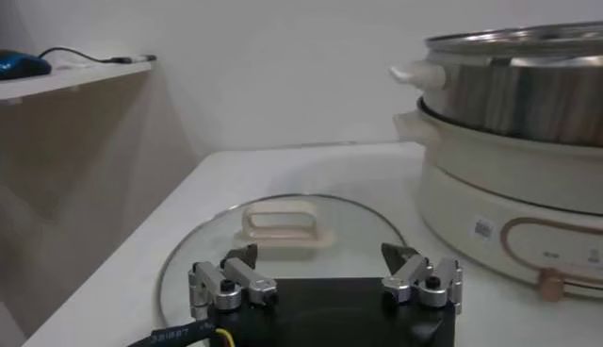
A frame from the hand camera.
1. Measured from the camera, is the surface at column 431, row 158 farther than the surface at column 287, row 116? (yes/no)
no
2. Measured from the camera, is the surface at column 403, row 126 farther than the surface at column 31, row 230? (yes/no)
no
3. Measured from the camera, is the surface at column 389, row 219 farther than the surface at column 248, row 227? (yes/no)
yes
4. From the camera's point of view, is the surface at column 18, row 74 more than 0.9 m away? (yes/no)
no
